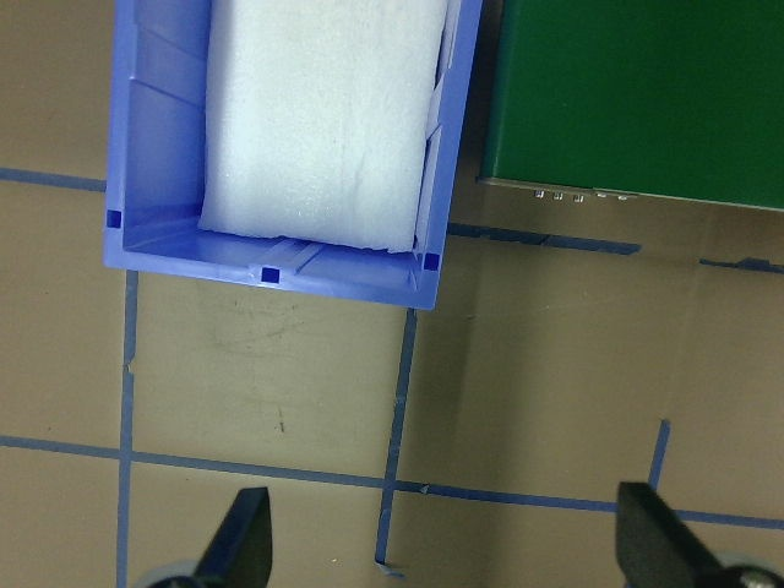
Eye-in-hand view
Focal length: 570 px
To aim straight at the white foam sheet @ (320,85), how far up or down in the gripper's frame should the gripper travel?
18.5 cm up
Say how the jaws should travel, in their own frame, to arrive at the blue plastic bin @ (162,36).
15.5 cm left, 19.6 cm up, 20.6 cm forward
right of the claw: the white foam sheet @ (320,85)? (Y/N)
N
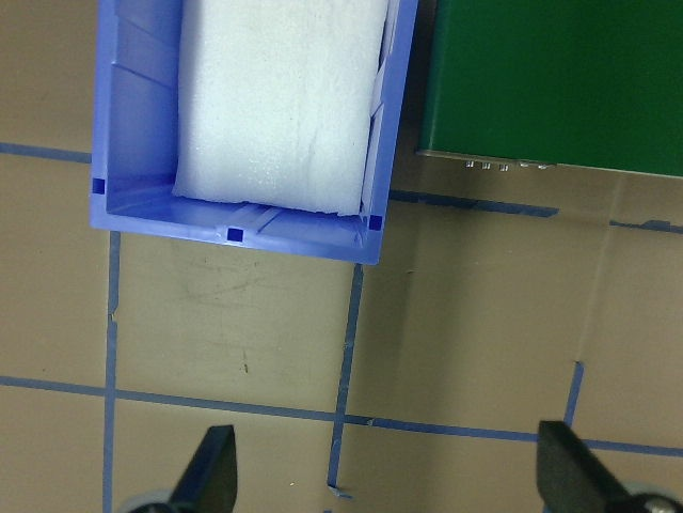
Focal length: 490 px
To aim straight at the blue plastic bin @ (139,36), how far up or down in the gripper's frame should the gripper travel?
19.2 cm up
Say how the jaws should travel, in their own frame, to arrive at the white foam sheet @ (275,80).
7.1 cm left, 18.0 cm up, 27.9 cm forward
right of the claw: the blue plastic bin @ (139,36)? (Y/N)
N
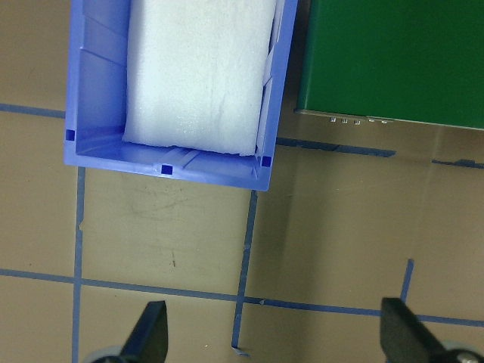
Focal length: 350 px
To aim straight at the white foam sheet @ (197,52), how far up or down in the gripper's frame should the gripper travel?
18.5 cm up
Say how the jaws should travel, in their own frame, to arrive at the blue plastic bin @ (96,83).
16.3 cm left, 13.7 cm up, 21.2 cm forward
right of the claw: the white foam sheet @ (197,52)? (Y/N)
N
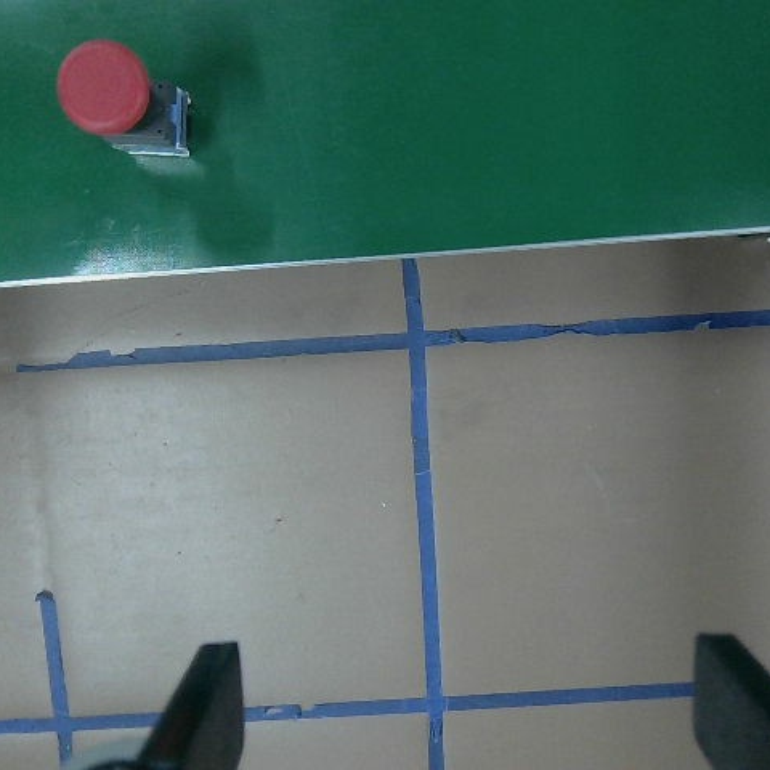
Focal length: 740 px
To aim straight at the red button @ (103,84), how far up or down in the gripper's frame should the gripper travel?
17.1 cm up
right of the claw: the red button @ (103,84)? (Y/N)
N
